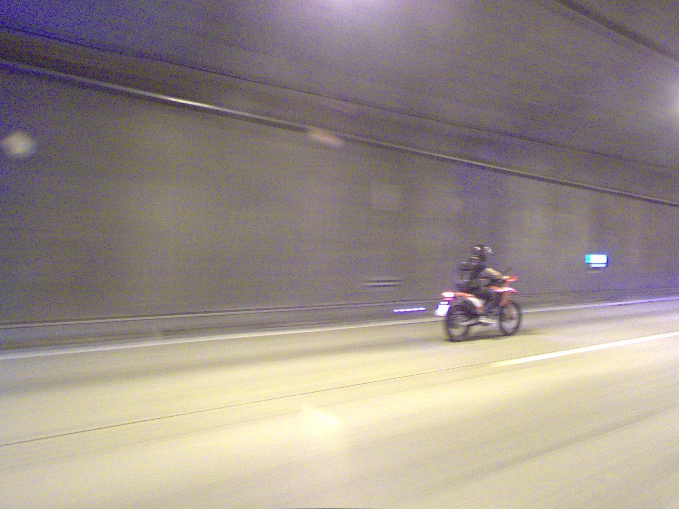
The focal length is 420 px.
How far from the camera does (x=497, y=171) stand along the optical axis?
14.1 metres

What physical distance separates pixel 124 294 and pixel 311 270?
4204 millimetres

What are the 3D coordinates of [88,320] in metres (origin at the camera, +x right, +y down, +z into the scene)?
(-4.77, 1.19, 7.81)

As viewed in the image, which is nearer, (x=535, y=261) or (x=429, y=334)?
(x=429, y=334)

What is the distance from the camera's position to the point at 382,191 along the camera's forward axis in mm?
11539

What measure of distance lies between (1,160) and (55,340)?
317 cm

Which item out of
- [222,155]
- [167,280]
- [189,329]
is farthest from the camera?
[222,155]

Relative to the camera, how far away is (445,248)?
12.8 meters

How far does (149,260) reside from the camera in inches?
330

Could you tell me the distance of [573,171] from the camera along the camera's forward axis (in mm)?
16446

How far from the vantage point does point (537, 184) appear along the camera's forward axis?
49.9ft

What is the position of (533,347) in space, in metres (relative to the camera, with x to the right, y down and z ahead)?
(3.29, 1.51, 7.15)

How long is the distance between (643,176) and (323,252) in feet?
56.5

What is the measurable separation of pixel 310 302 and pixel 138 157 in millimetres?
4904

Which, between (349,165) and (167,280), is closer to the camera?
(167,280)

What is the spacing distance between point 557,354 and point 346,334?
3.54 metres

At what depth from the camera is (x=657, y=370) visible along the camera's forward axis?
5.79 m

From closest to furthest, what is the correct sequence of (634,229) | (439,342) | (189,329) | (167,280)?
(439,342) → (189,329) → (167,280) → (634,229)

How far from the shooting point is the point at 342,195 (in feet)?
35.5

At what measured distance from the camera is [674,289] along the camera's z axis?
18975 mm

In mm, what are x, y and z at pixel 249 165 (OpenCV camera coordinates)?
(-2051, -1949, 9458)

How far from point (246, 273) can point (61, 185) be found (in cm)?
388

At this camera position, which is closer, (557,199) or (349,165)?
(349,165)
